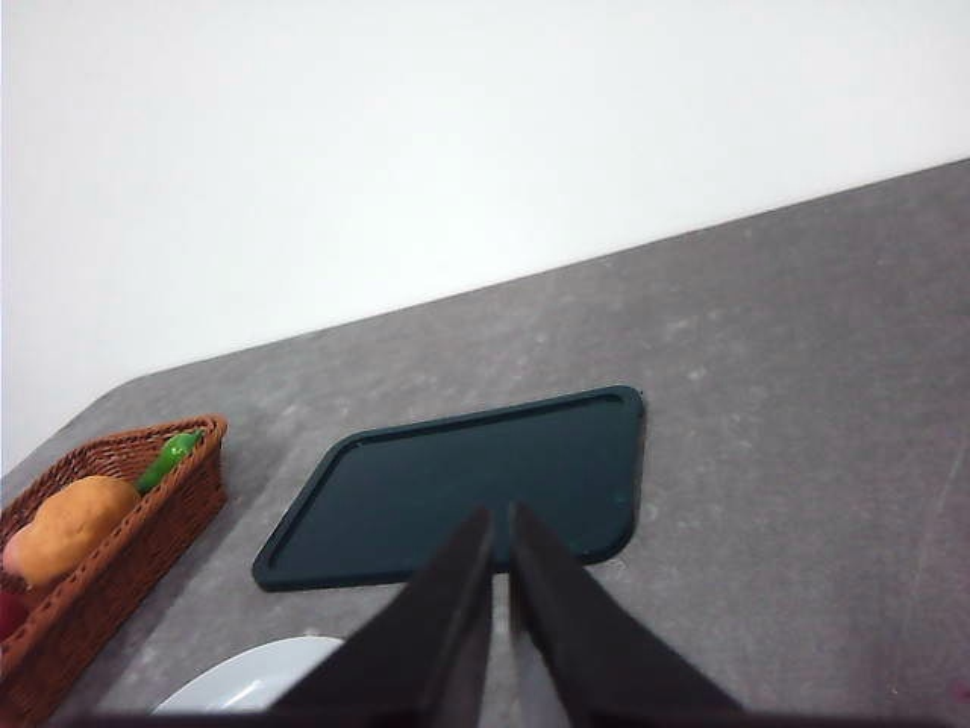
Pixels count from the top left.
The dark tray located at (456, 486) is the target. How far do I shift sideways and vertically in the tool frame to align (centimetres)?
left 2.8 cm / down 18.0 cm
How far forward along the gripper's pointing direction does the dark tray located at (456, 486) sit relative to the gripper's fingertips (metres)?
0.307 m
